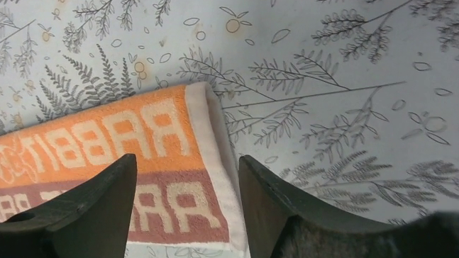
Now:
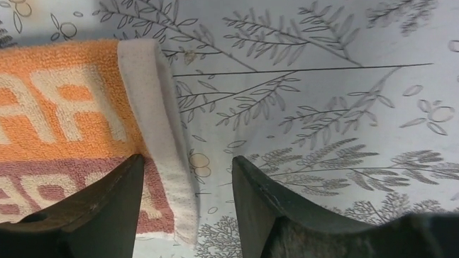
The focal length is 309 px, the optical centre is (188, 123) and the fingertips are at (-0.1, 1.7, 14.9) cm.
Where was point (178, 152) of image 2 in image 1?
[222, 161]
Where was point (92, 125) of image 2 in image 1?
[171, 144]
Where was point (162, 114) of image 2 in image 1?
[209, 129]
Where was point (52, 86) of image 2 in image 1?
[151, 116]
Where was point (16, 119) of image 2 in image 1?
[131, 142]
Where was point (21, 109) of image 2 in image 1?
[134, 134]
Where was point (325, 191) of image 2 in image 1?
[355, 206]
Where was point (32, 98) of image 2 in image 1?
[140, 127]
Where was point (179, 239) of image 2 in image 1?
[233, 247]
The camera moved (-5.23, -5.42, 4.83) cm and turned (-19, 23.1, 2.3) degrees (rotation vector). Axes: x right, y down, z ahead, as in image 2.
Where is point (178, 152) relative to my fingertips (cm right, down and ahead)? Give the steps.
Same point in image 1: (222, 161)
Lens distortion: small
With the camera's turn undone = (222, 161) rotated by (19, -23.1, -2.3) degrees = (92, 57)
Disparity in y = 57 - 152 = -95 px
Pixels from centre = 57 - 123 = -66 px
Depth = (focal length * move down - pixels from centre * move ahead) / disparity = (309 * (-5.42) - (-66) * 4.83) / (-95) = (-1674.78 - (-318.78)) / (-95) = -1356 / (-95) = 14.3 cm
Right of the camera = (x - centre x) * depth / focal length = (178 - 188) * 14.3 / 309 = -0.5 cm
Down from the camera = (y - centre y) * depth / focal length = (152 - 123) * 14.3 / 309 = 1.3 cm
From the fingertips = (right, down, depth) - fingertips = (-0.5, 1.3, 14.3) - (-0.1, 1.7, 14.9) = (-0.4, -0.4, -0.6) cm
If I closed now, would that point be between the fingertips? yes
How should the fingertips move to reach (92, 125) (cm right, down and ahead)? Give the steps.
Same point in image 1: (171, 144)
Lens distortion: small
With the camera's turn undone = (171, 144) rotated by (19, -23.1, -2.3) degrees = (30, 38)
Disparity in y = 38 - 125 = -87 px
Pixels from centre = 38 - 123 = -85 px
Depth = (focal length * move down - pixels from centre * move ahead) / disparity = (309 * (-5.42) - (-85) * 4.83) / (-87) = (-1674.78 - (-410.55)) / (-87) = -1264.23 / (-87) = 14.5 cm
Right of the camera = (x - centre x) * depth / focal length = (92 - 188) * 14.5 / 309 = -4.5 cm
Down from the camera = (y - centre y) * depth / focal length = (125 - 123) * 14.5 / 309 = 0.1 cm
From the fingertips = (right, down, depth) - fingertips = (-4.5, 0.1, 14.5) - (-0.1, 1.7, 14.9) = (-4.4, -1.6, -0.4) cm
If I closed now, would that point be between the fingertips? maybe
